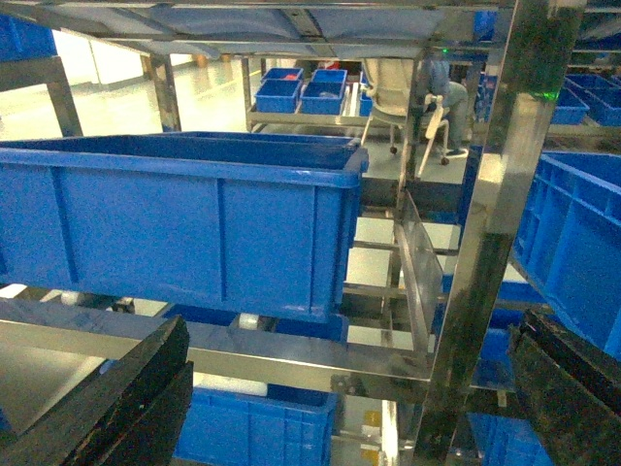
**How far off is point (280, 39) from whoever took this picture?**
About 27.9 in.

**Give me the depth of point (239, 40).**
I'd say 29.2 in.

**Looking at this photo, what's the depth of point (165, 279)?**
18.0 in, roughly.

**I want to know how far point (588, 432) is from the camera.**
The depth is 2.9 in.

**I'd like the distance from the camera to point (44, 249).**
Maybe 18.7 in.

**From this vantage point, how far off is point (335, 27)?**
23.7 in or so.

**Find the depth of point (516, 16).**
It's roughly 9.0 in from the lens.

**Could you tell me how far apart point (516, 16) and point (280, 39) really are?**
Close to 22.4 in.

